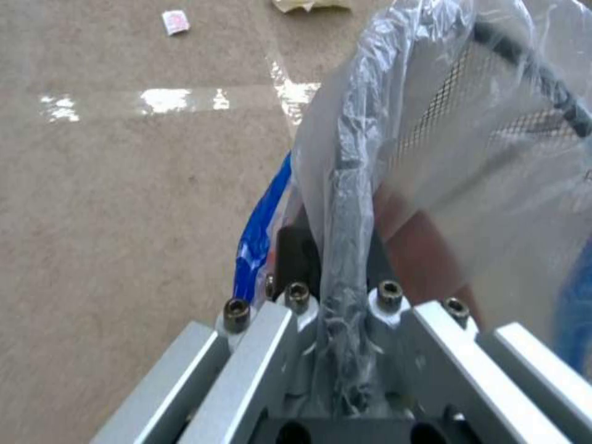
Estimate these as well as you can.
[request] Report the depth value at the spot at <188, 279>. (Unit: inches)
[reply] 17.5
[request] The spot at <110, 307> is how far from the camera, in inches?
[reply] 15.6
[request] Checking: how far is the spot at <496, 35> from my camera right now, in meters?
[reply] 0.135
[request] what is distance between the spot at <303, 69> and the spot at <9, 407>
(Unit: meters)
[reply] 0.655
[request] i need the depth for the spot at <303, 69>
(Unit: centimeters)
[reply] 70.4
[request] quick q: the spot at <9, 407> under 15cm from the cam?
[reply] no
